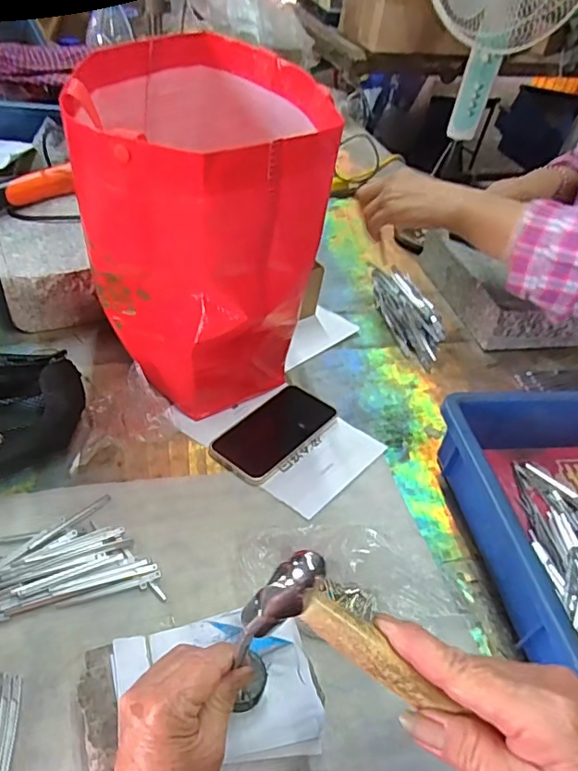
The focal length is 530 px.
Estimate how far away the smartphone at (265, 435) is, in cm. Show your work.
Edges: (228, 470), (322, 401)
Actual size parallel to the image plane ≈ 12.9 cm
Size in the image = sqrt((322 - 228)^2 + (470 - 401)^2) = 117 px
Distance from the camera = focal length * actual size / size in the image = 530 * 12.9 / 117 = 58.4 cm
